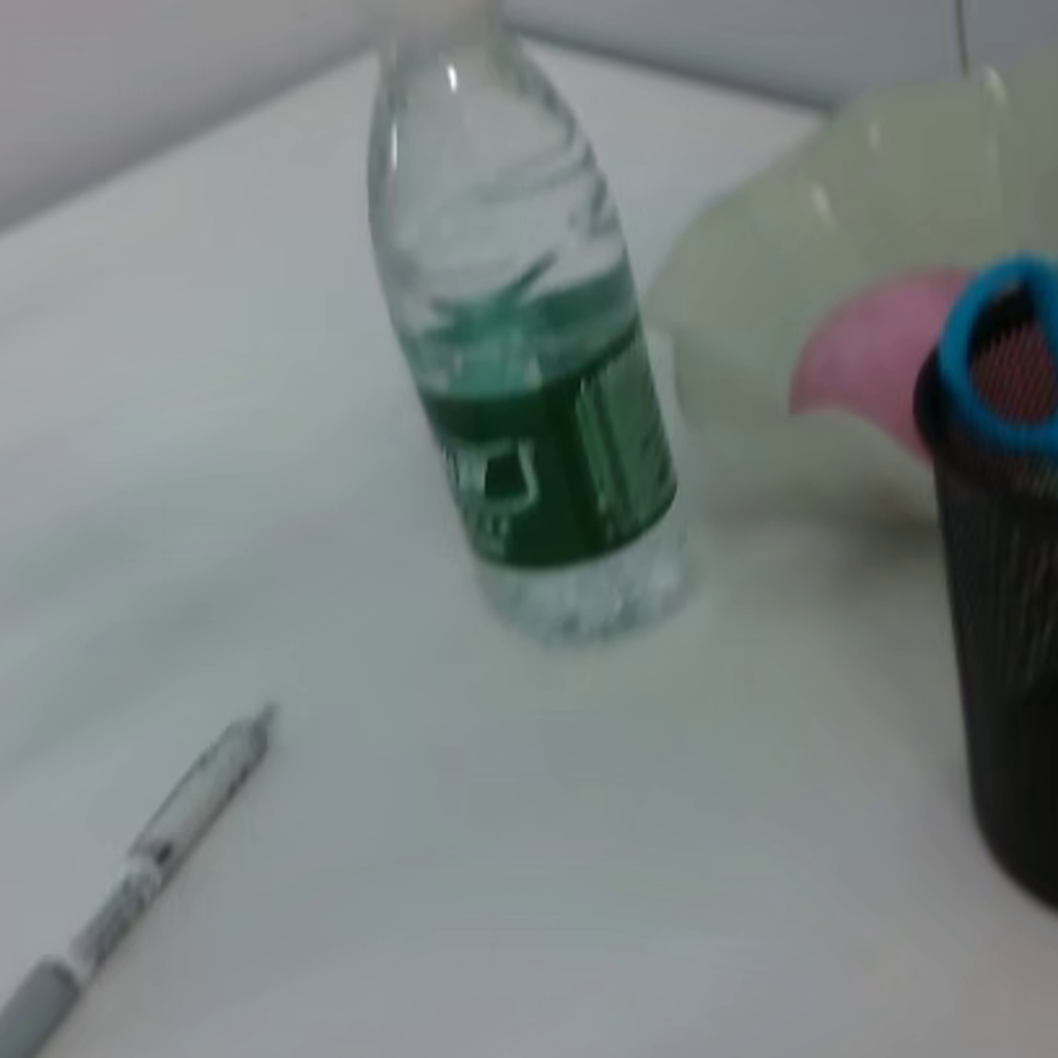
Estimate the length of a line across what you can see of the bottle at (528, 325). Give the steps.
Physical size: about 5.9 cm
Edge pixels: (405, 361), (636, 294)
Size in the image = sqrt((636 - 405)^2 + (361 - 294)^2) = 241 px
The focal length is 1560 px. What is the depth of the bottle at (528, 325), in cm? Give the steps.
Depth = focal length * physical size / size in the image = 1560 * 5.9 / 241 = 38.2 cm
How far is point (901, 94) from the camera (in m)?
0.50
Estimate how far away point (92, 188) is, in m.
0.87
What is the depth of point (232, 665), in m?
0.47
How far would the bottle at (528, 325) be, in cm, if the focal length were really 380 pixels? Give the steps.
Depth = focal length * physical size / size in the image = 380 * 5.9 / 241 = 9.3 cm
